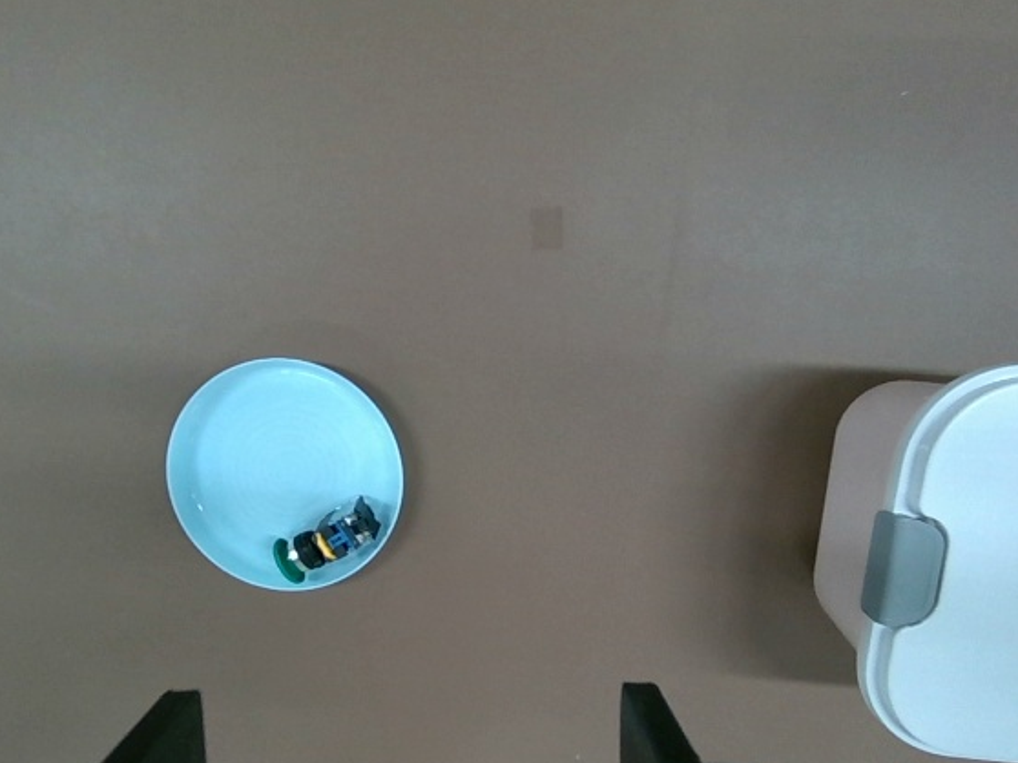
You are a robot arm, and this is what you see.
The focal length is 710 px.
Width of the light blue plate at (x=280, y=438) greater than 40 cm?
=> no
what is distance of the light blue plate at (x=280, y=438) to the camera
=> 21.9 in
